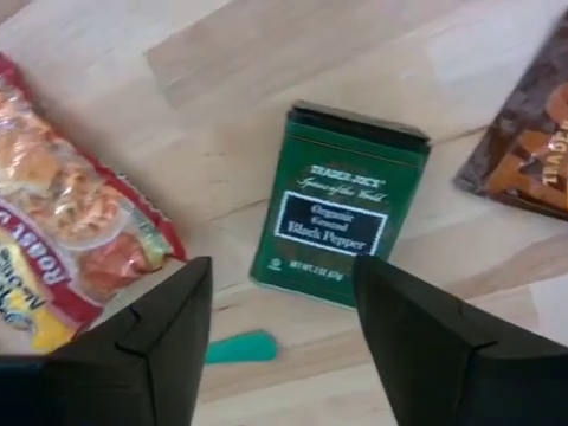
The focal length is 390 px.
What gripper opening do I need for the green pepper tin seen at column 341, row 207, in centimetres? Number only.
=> 6
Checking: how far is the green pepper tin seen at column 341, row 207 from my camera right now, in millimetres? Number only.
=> 159
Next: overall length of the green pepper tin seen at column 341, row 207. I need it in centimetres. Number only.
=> 8
